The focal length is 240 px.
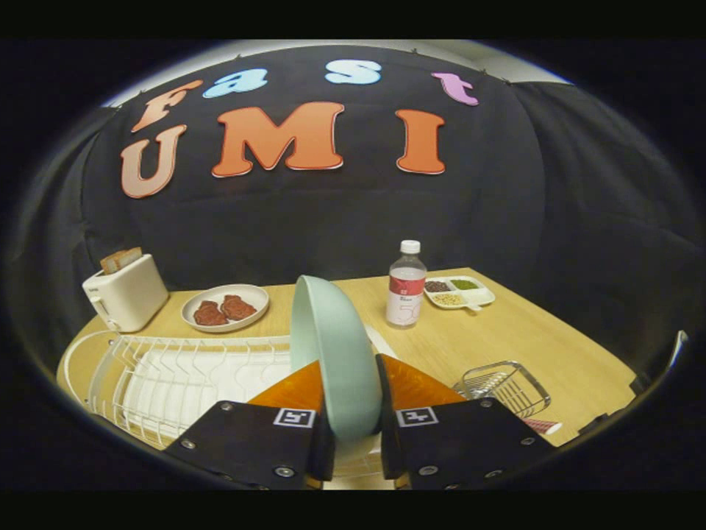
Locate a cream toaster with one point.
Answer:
(125, 294)

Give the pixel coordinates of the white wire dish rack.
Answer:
[180, 375]

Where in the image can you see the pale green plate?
(331,346)

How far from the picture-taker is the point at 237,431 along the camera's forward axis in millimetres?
51

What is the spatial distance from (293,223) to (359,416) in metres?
0.584

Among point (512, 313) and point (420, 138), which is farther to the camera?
point (420, 138)

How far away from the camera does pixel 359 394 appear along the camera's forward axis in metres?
0.083

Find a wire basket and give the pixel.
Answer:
(505, 387)

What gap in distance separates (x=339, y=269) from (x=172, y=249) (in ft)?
1.656

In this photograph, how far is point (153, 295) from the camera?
40.9 cm

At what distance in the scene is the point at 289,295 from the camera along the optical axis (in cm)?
54.9

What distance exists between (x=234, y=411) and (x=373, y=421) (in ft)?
0.181

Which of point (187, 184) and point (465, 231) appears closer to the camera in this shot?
point (187, 184)

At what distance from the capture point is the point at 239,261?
0.613 m

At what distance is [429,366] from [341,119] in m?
0.656

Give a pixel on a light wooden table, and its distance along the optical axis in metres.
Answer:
[533,346], 0.313 metres

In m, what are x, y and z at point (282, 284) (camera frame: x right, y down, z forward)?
(-0.200, 0.062, 0.656)

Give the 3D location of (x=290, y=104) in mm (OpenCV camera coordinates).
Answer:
(-159, -486, 482)

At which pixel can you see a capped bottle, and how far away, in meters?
(406,285), 0.382 meters

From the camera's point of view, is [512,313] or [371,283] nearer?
[512,313]

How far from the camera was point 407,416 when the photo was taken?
0.210ft

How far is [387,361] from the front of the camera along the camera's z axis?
12.0 centimetres

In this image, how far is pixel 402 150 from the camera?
580 mm
